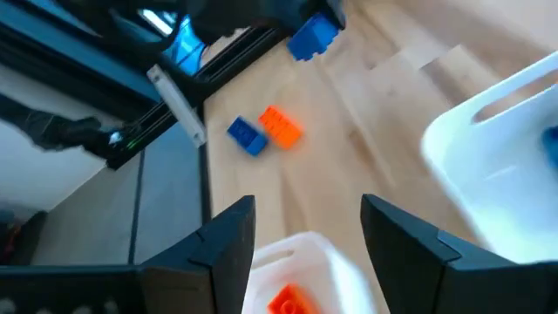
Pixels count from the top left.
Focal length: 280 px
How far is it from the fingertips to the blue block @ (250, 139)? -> 28.2 centimetres
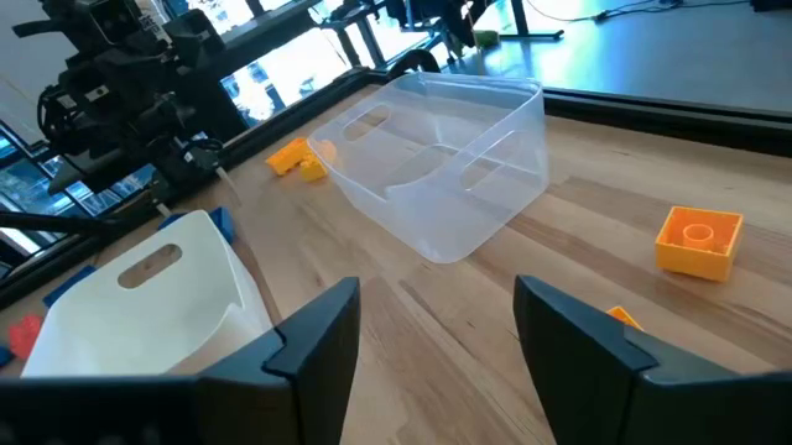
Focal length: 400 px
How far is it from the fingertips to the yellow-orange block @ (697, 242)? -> 17.4 centimetres
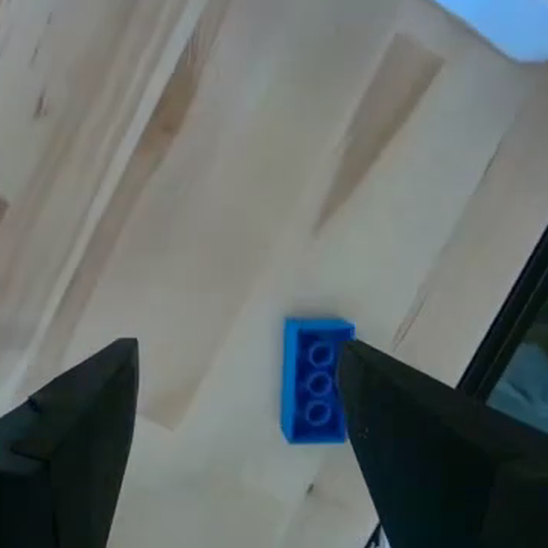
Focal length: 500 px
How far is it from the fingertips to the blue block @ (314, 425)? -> 17.7 centimetres
